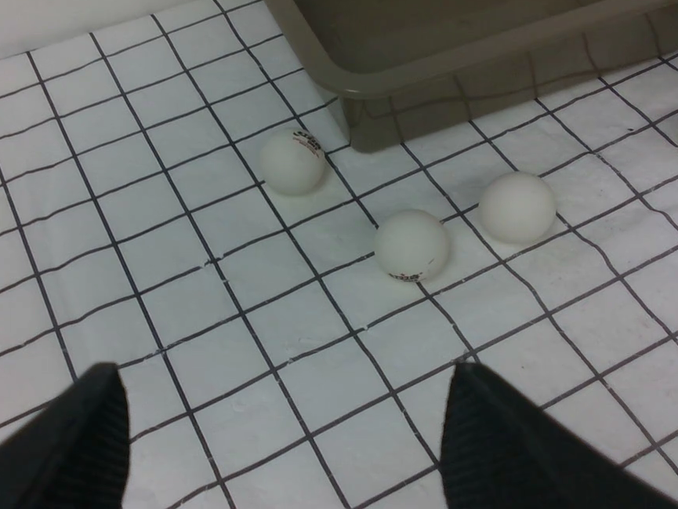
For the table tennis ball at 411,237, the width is 0.040 m.
